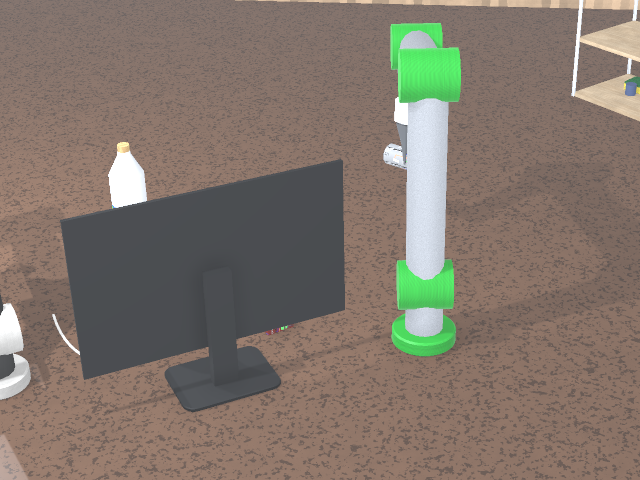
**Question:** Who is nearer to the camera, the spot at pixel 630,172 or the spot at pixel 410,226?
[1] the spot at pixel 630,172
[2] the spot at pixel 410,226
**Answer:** 2

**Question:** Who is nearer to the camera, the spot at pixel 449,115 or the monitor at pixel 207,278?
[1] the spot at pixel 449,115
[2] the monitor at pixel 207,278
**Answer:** 2

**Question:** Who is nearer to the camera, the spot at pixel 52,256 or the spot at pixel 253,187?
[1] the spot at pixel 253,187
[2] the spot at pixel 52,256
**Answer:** 1

